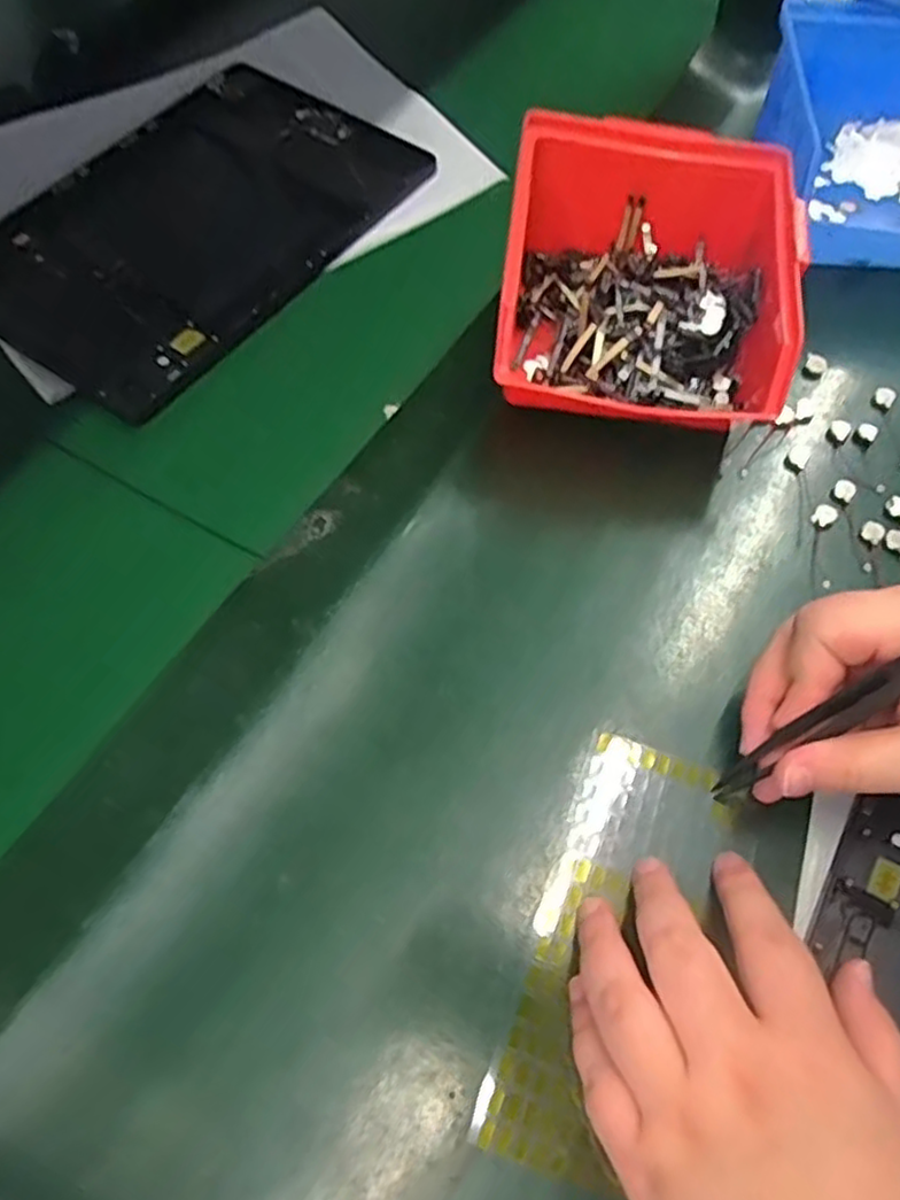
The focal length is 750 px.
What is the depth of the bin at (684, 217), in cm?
33.8
